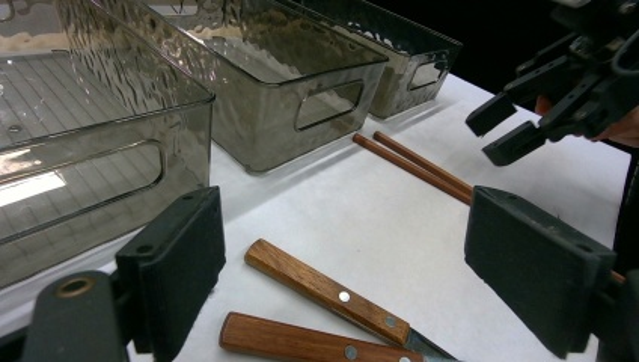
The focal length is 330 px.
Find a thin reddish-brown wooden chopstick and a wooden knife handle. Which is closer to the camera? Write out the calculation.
Thin reddish-brown wooden chopstick: pixel (380, 138), depth ≈ 33.3 cm
Wooden knife handle: pixel (264, 257), depth ≈ 18.7 cm
Comparison: 18.7 < 33.3
Closer: wooden knife handle
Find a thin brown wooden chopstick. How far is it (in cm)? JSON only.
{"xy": [461, 195], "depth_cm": 28.9}
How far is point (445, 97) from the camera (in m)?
0.478
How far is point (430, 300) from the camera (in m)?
0.202
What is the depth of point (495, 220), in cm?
8.6
